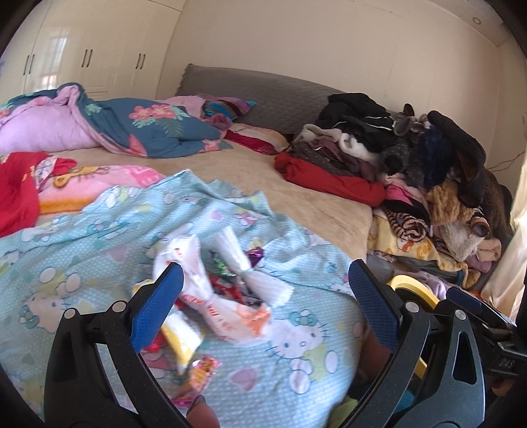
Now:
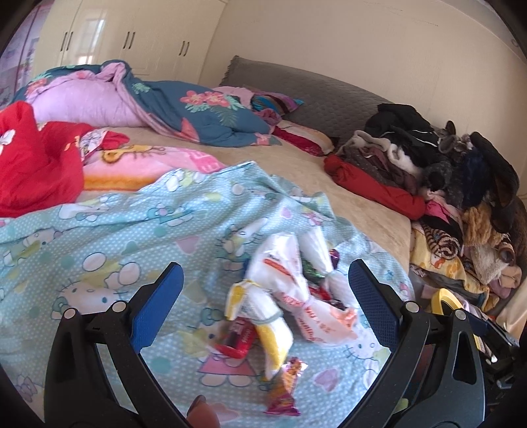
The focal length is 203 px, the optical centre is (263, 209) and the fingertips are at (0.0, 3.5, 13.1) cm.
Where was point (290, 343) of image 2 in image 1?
[198, 341]
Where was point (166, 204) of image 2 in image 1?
[103, 220]
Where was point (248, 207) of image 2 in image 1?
[175, 214]
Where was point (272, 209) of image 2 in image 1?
[199, 214]
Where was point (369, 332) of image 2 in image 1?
[299, 330]
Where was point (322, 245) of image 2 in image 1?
[233, 244]
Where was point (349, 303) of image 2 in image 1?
[270, 301]
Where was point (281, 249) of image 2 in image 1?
[180, 250]
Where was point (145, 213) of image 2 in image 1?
[85, 229]
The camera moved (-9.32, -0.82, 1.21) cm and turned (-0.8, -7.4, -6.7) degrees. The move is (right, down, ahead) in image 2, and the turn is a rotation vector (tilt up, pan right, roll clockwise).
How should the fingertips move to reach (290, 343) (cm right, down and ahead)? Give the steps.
Match in image 1: (198, 341)
Lens distortion: too large to triangulate
Estimated depth ≈ 17.2 cm
Right of the camera ≈ 2.8 cm
Down from the camera ≈ 13.6 cm
Offset = (right, down, depth) - fingertips = (2.8, 13.6, 17.2) - (0.0, 3.5, 13.1) = (2.8, 10.1, 4.1) cm
Would closing now pinch that exact spot? no
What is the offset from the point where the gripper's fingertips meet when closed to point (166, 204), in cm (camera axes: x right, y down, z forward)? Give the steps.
Match in image 1: (103, 220)
Lens distortion: too large to triangulate
Estimated depth ≈ 31.3 cm
Right of the camera ≈ -16.2 cm
Down from the camera ≈ -0.9 cm
Offset = (right, down, depth) - fingertips = (-16.2, -0.9, 31.3) - (0.0, 3.5, 13.1) = (-16.2, -4.4, 18.2) cm
Would closing now pinch that exact spot? no
